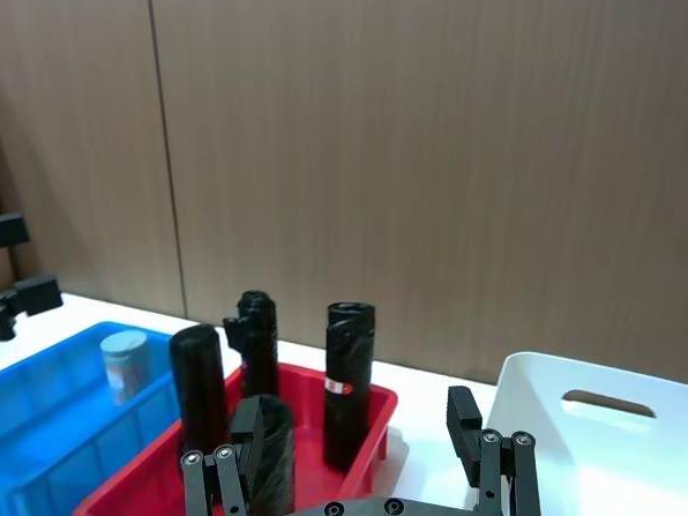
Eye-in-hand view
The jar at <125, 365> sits 19.9 inches from the camera.
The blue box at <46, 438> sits 19.0 inches from the camera.
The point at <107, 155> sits 28.0 inches from the camera.
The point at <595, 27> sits 17.4 inches from the camera.
